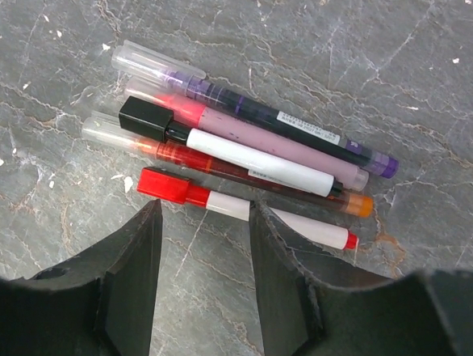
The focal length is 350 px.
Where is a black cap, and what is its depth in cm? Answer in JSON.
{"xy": [146, 118], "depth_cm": 15.8}
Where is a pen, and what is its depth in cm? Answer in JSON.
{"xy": [146, 65], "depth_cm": 17.1}
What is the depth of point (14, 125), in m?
0.185
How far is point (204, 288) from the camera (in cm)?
17.8
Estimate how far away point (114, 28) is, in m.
0.175
